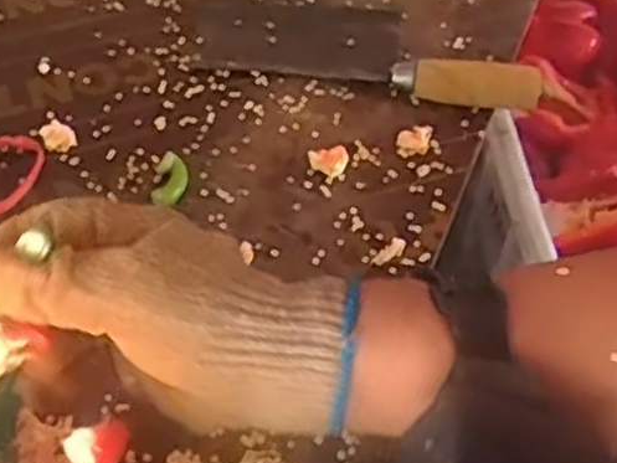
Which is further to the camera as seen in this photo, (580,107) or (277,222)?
(580,107)

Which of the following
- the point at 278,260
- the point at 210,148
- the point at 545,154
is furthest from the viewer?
the point at 545,154

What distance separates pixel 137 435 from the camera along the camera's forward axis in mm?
460

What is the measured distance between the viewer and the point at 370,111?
0.612 meters

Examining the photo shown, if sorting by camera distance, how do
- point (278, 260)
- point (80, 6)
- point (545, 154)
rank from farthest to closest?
point (545, 154)
point (80, 6)
point (278, 260)

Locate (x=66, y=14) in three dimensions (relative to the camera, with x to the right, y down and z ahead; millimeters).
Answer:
(-184, -165, 661)

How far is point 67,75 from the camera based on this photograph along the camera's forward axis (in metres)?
0.623

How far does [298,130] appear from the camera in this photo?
0.605 meters

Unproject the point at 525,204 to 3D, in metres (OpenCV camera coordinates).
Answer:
(0.164, -0.021, 0.676)

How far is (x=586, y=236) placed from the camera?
68.4 centimetres

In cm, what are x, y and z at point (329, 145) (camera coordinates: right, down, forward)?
(1.4, -5.7, 59.3)

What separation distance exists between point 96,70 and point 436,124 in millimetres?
245

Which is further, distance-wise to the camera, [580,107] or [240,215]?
[580,107]

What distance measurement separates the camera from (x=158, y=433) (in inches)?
18.14

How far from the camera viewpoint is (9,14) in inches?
26.04

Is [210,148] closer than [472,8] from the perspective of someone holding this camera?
Yes

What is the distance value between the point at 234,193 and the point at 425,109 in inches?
6.01

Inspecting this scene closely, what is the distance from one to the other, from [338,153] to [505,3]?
222 mm

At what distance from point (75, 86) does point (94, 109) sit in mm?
26

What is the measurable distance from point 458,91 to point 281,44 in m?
0.134

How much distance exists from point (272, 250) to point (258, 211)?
0.109 feet

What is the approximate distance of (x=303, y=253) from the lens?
54.3 centimetres

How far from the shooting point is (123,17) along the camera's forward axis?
659 millimetres
